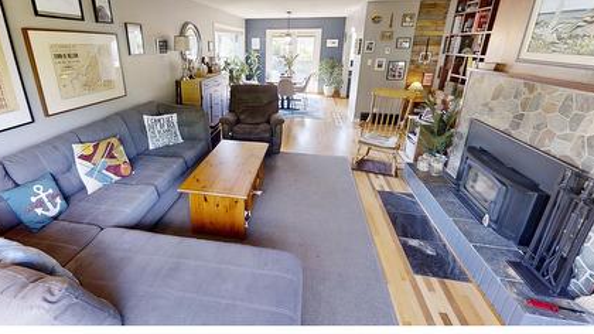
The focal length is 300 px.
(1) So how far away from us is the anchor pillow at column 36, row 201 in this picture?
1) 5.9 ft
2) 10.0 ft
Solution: 1)
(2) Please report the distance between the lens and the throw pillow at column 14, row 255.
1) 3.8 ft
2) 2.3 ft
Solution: 1)
